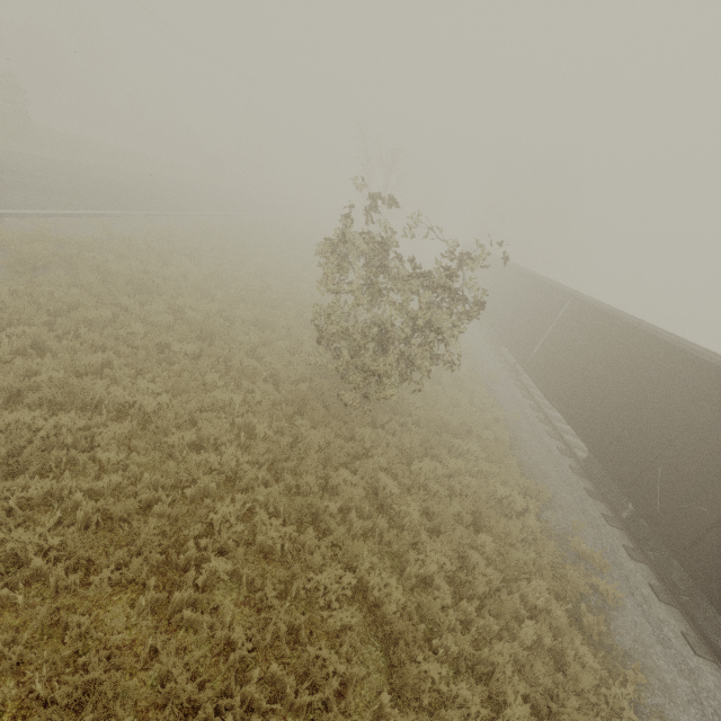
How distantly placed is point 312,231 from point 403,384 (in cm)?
2744

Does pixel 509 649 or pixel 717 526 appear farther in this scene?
pixel 717 526

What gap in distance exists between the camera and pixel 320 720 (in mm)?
4207

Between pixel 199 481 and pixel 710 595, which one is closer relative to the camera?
pixel 199 481

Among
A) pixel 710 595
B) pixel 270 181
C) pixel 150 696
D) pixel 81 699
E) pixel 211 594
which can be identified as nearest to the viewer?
pixel 81 699

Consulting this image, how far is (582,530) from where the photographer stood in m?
9.05

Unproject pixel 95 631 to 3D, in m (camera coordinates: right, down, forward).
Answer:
(-3.13, 3.19, 4.25)

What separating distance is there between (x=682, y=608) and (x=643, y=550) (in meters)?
1.39

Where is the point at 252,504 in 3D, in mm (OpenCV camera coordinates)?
(-1872, 2500, 6273)

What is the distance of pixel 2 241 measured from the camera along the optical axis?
1046 cm

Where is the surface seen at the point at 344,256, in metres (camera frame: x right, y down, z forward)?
(-0.42, -2.66, 9.21)

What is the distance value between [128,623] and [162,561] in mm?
767

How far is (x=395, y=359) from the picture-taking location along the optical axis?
8.89 meters

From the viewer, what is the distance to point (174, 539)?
4.99m

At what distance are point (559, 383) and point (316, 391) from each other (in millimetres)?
9210

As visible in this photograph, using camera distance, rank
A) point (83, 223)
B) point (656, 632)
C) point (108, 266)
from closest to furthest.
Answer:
point (656, 632) → point (108, 266) → point (83, 223)

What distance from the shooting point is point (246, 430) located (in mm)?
8203

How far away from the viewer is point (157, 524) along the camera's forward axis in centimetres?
528

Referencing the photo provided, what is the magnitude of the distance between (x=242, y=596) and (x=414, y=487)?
4.70 meters

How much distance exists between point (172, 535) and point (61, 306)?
7.01m

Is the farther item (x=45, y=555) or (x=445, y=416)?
(x=445, y=416)
